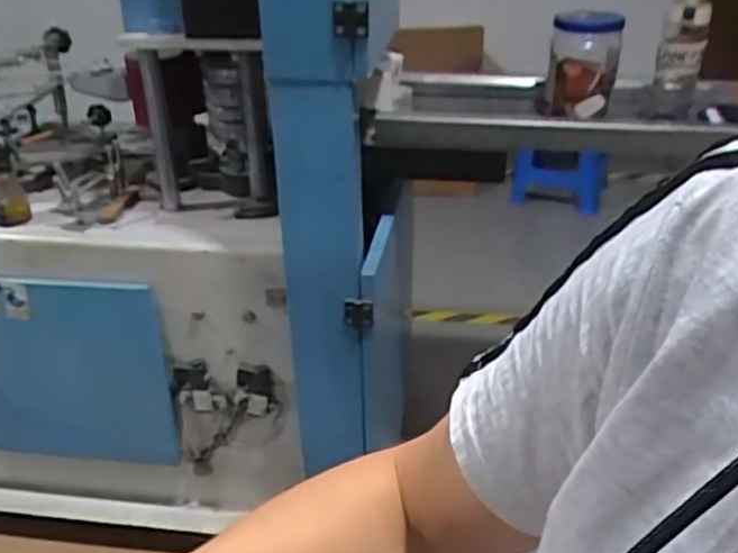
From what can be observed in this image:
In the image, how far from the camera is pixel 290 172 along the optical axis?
1.076m

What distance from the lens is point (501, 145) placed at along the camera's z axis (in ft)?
3.968

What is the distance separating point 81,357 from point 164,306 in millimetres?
204

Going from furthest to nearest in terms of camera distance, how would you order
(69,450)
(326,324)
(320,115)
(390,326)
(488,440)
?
(390,326)
(69,450)
(326,324)
(320,115)
(488,440)

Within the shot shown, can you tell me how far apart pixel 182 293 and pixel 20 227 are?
12.36 inches

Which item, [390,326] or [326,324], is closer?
[326,324]

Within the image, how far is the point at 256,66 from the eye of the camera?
1165 millimetres

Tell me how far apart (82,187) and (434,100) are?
71.6cm

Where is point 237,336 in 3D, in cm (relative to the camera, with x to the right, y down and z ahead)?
(-24.2, 11.1, 135.1)

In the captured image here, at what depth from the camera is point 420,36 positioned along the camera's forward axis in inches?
93.98

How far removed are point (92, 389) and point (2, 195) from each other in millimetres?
398

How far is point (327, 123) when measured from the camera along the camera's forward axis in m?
1.046

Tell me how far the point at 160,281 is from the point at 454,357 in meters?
1.134

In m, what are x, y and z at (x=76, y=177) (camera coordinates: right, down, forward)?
(-0.580, -0.197, 1.458)

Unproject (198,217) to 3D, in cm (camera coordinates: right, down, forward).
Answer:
(-31.0, -10.7, 133.3)

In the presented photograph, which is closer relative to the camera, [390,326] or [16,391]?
[16,391]

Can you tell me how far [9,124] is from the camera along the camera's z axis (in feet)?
5.072

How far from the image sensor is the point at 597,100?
1.284 meters

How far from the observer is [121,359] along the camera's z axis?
137.9 centimetres

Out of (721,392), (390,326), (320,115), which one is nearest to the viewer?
(721,392)

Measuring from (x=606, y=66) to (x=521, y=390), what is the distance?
3.821ft

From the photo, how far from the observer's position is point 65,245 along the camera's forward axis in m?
1.320
